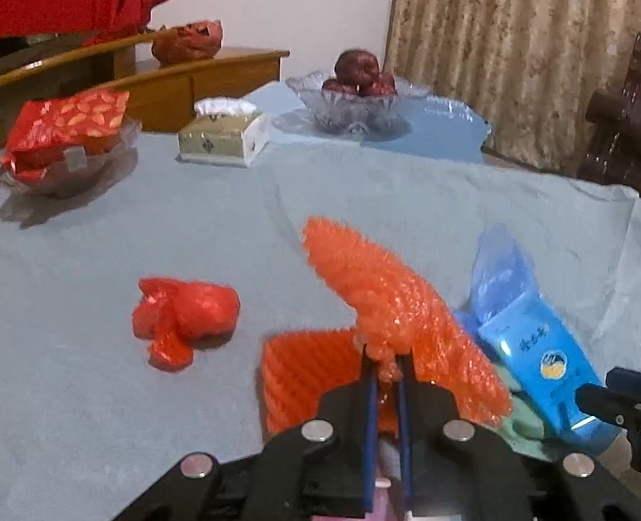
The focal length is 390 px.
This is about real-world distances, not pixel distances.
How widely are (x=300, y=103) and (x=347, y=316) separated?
70.7cm

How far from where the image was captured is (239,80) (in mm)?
1299

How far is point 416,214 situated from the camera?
42.8 centimetres

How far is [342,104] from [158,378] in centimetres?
51.5

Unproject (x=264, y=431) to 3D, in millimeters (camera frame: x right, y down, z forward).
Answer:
(-37, 103, 219)

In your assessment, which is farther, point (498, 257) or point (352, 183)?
point (352, 183)

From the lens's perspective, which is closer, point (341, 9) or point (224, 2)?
point (224, 2)

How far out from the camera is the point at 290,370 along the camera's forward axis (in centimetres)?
21.7

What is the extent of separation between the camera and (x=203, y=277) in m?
0.341

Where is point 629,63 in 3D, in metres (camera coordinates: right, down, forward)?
(1.399, -0.959, 1.201)

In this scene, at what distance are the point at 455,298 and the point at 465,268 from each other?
0.049 meters

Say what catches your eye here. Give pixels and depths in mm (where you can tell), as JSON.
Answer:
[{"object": "dish", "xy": [67, 164], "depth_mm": 407}, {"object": "red crumpled wrapper", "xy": [186, 316], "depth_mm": 262}, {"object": "fruit bowl", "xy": [357, 101], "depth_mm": 591}, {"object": "orange foam net", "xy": [395, 303]}, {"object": "tissue box", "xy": [222, 139], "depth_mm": 528}, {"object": "cloth-covered table", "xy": [67, 366], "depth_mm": 250}]

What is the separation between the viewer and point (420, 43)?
7.165 feet

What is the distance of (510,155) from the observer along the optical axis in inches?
82.46

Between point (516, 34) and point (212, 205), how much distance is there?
2.166 metres

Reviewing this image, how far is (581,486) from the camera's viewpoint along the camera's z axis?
51 millimetres

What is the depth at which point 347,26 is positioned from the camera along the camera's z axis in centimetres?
204.6

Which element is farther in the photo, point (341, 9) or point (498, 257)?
point (341, 9)
